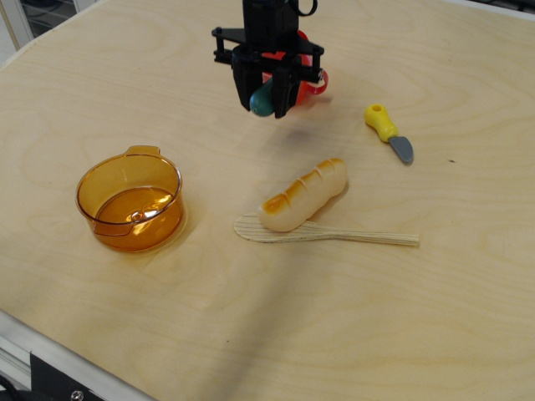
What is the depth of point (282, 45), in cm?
41.2
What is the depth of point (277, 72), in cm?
41.9
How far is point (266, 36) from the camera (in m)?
0.406
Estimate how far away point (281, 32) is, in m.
0.413
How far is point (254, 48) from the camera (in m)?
0.416
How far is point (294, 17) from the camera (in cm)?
42.6
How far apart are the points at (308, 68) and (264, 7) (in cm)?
6.1
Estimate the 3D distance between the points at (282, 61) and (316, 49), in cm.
3.7
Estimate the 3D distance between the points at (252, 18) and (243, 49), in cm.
3.6
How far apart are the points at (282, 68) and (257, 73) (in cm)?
4.9
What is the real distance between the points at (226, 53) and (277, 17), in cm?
6.5
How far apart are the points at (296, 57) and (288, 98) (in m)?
0.035
